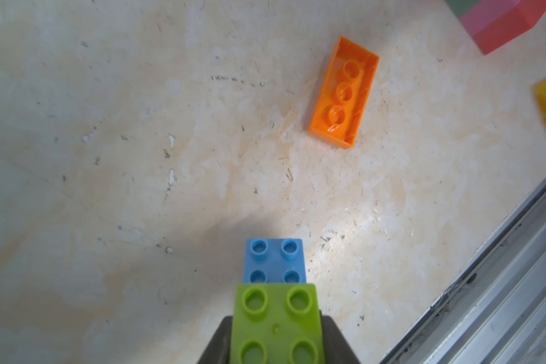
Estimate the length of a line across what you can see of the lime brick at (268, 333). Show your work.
Actual size ≈ 3.0 cm
Edge pixels: (231, 333), (322, 333)
Apparent size = 322 - 231 = 91 px
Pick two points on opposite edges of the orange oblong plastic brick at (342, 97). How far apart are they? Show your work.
Actual size ≈ 6.5 cm
Edge pixels: (329, 142), (359, 45)
Apparent size = sqrt((359 - 329)^2 + (142 - 45)^2) = 102 px
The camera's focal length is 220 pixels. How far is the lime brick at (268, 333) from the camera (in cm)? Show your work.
Distance = focal length * actual size / apparent size = 220 * 3.0 / 91 = 7.3 cm
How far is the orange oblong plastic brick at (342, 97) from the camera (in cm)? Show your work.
Distance = focal length * actual size / apparent size = 220 * 6.5 / 102 = 14.0 cm
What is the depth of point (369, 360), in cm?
16.3
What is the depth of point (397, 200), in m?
0.168
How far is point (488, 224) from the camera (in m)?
0.185
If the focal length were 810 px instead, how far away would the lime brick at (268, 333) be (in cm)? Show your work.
Distance = focal length * actual size / apparent size = 810 * 3.0 / 91 = 26.7 cm
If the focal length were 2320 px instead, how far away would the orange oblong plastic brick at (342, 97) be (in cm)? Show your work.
Distance = focal length * actual size / apparent size = 2320 * 6.5 / 102 = 147.8 cm
